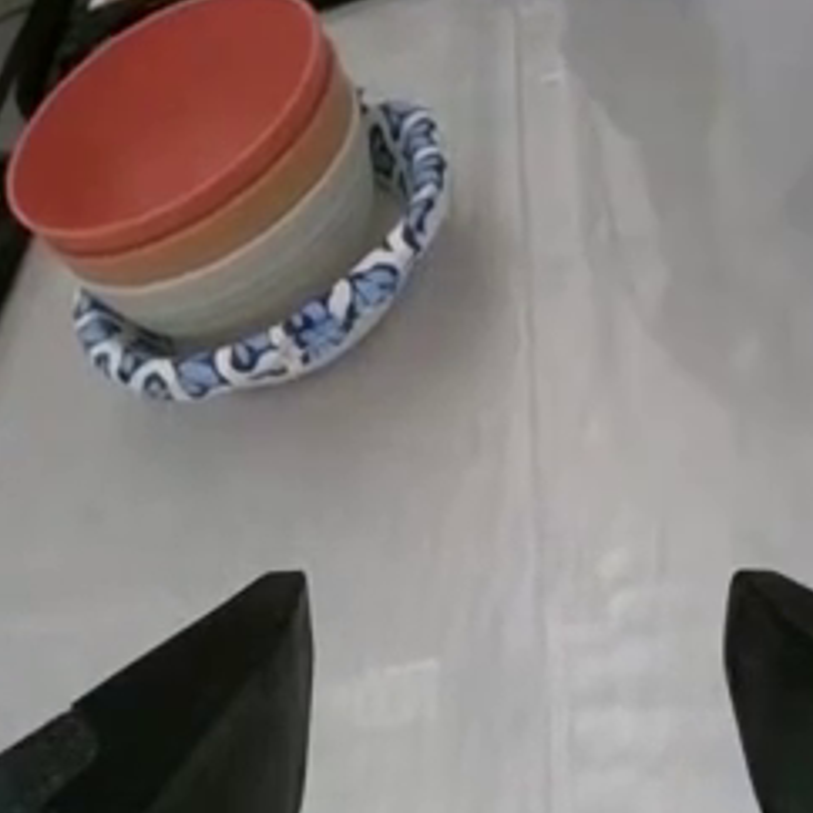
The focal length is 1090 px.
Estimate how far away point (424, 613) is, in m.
0.43
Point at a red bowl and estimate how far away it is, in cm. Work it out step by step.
Pixel: (179, 109)
Edges: (22, 218), (319, 21)
Span in pixels = √((319 − 22)² + (218 − 21)²) = 356 px
Physical span ≈ 16.2 cm
Distance from the camera = focal length × physical span ÷ span in pixels = 1090 × 16.2 ÷ 356 = 49.6 cm
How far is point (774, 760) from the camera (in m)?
0.09
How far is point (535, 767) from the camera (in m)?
0.37
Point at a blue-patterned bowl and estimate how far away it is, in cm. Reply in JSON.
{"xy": [173, 374], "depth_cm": 49.5}
